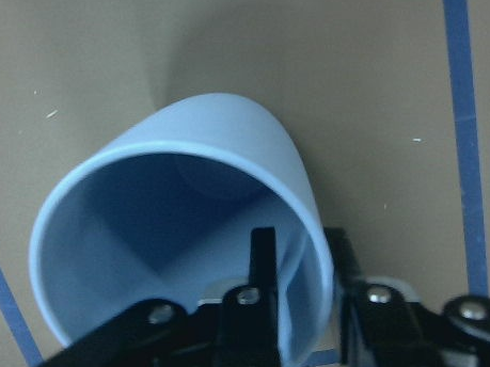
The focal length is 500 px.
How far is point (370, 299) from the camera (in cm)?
11.1
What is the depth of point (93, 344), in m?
0.096
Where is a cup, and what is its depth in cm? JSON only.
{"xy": [155, 216], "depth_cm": 19.7}
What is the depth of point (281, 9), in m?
0.207
